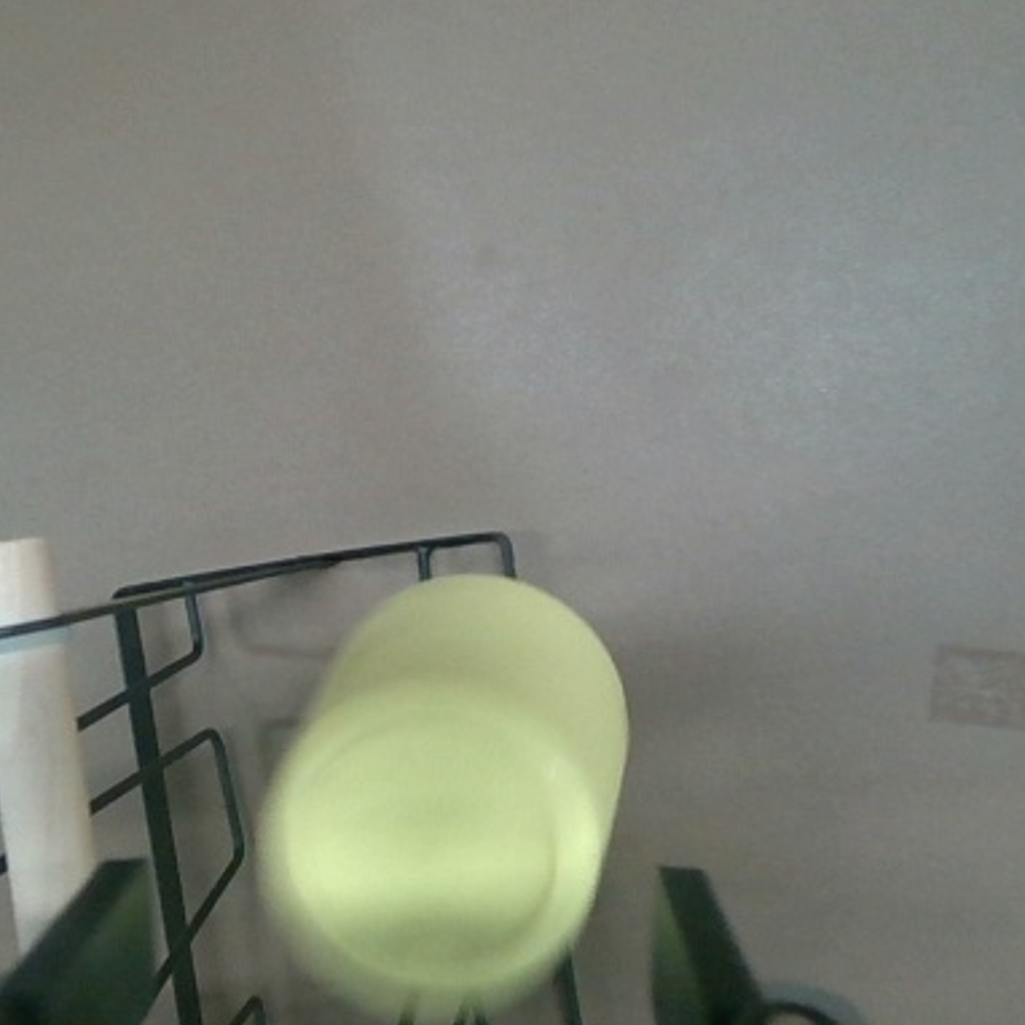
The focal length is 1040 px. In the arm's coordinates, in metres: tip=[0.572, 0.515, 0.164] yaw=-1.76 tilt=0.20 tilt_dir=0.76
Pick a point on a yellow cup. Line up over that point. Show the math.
Yellow cup: at (438, 811)
Spot straight below the gripper: (410, 905)
Gap right in the picture ≈ 0.006 m
Gap up in the picture ≈ 0.016 m
Picture right, in the arm's axes = (cos(yaw), sin(yaw)) = (cos(-1.76), sin(-1.76)) = (-0.188, -0.982)
Picture up, in the arm's axes = (-sin(yaw), cos(yaw)) = (0.982, -0.188)
Move = gap right * picture right + gap up * picture up = 0.006 * (-0.188, -0.982) + 0.016 * (0.982, -0.188) = (0.015, -0.009) m
New position = tip + move = (0.572, 0.515) + (0.015, -0.009) = (0.587, 0.506) m
Length of the move = sqrt(0.015^2 + (-0.009)^2) = 0.017 m
Lined up before moving (within 0.02 m)? 0.017 < 0.02, so yes
